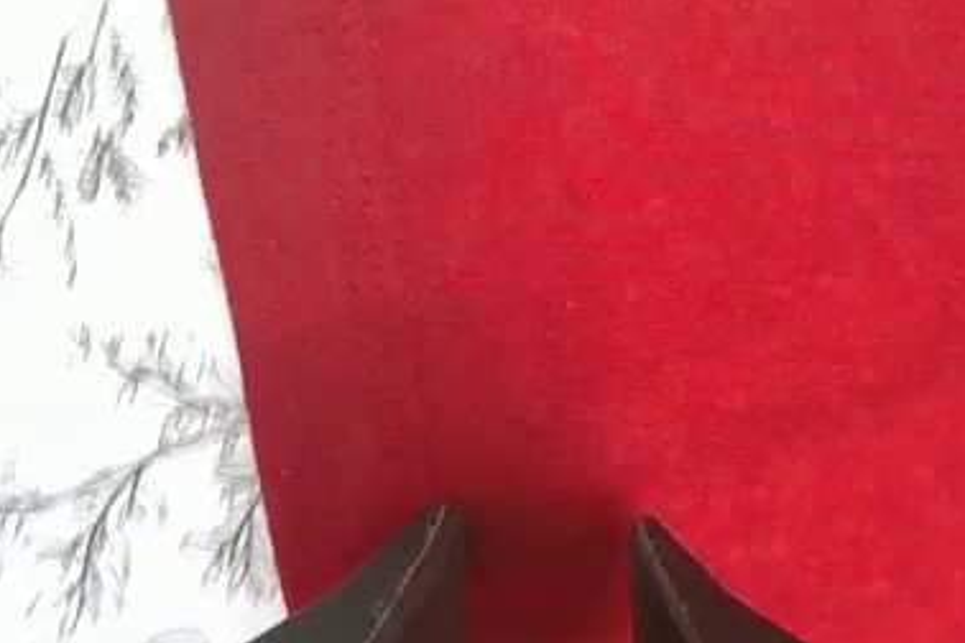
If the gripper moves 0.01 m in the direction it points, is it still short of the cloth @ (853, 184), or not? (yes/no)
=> yes
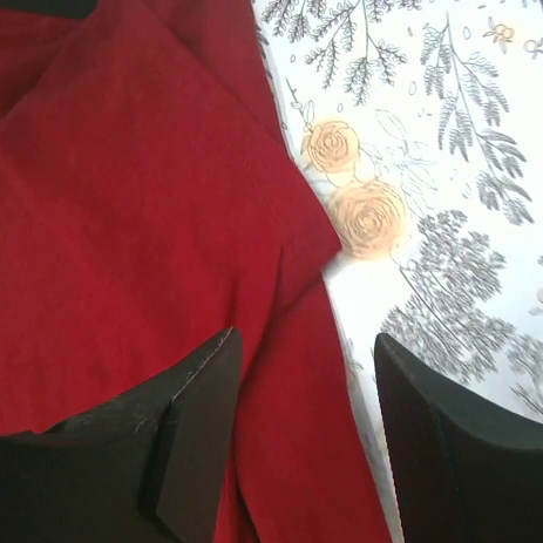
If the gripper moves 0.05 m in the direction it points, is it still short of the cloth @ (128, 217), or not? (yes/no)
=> yes
